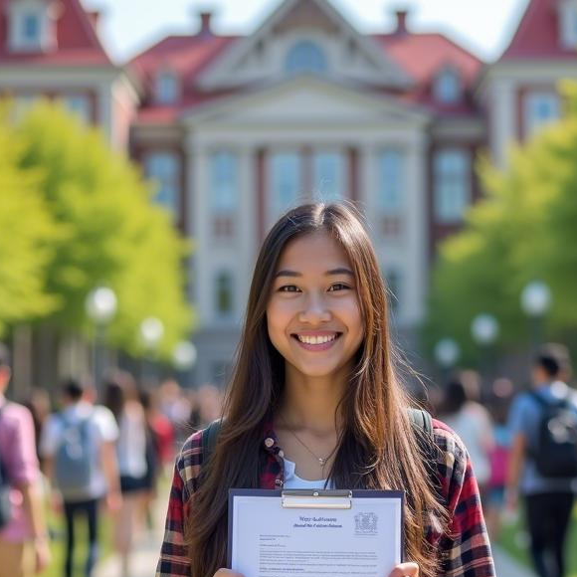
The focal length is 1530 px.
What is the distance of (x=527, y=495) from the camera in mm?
10819

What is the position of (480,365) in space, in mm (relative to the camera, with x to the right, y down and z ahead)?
(7865, 3166, 62510)

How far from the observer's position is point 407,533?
278 cm

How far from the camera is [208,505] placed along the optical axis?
2.82m

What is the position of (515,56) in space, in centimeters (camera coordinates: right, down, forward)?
(1010, -1032, 6801)

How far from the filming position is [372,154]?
71.5 m

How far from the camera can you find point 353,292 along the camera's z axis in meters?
2.91

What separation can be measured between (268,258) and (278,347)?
18cm

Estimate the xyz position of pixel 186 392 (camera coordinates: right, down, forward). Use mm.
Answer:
(-3875, 3952, 57972)

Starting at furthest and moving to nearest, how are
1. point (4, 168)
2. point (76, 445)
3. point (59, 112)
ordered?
point (59, 112)
point (4, 168)
point (76, 445)

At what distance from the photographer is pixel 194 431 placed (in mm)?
3135

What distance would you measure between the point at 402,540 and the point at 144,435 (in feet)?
39.6

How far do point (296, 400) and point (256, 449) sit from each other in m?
0.16

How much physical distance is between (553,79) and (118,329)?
26400 millimetres

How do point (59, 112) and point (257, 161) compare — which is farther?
point (257, 161)

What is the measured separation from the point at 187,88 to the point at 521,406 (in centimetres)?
6593

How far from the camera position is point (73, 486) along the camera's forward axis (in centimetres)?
1156

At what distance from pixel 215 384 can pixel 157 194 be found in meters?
13.2

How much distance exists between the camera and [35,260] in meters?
41.1

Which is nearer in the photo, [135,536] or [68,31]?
[135,536]

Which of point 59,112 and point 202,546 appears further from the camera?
point 59,112

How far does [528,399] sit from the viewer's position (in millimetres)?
11073

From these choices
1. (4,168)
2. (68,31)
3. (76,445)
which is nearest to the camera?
(76,445)
